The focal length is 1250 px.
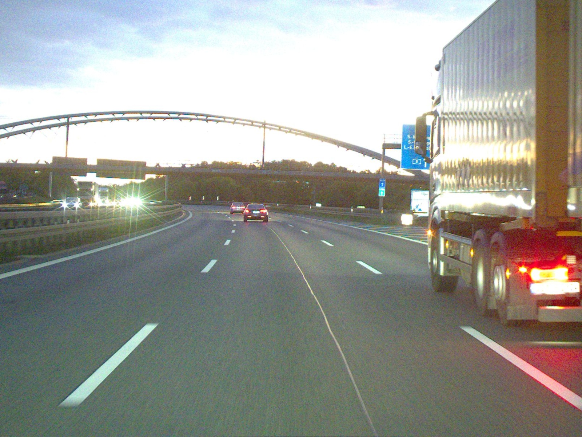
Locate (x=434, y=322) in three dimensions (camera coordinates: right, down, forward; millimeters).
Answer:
(1797, 1295, 15562)

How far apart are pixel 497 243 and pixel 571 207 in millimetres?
4496

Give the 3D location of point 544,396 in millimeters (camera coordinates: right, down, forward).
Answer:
(1998, 1387, 9804)

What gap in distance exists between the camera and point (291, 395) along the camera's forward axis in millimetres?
9785

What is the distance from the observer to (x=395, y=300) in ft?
62.3

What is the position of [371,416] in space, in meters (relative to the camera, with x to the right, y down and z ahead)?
(0.57, 1.40, 8.86)

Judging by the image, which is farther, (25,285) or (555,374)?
(25,285)

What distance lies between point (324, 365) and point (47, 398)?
293 cm

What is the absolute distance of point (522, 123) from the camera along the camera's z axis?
14034 millimetres

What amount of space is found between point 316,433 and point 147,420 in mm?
1222

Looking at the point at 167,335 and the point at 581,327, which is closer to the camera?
the point at 581,327

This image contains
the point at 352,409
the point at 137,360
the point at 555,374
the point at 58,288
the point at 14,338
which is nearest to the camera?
the point at 352,409

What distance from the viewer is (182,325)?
50.1 feet

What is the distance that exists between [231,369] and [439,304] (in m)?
7.37

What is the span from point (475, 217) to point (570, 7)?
6.80 m

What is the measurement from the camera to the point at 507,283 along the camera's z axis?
1570cm

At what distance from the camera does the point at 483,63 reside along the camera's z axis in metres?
16.7

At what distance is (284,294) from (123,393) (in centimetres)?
1069

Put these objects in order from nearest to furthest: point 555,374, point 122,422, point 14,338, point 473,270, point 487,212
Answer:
point 122,422
point 555,374
point 14,338
point 487,212
point 473,270

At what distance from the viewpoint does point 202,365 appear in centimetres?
1160

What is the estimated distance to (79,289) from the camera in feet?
69.2

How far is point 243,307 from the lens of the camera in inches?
706

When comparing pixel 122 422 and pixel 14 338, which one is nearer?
pixel 122 422
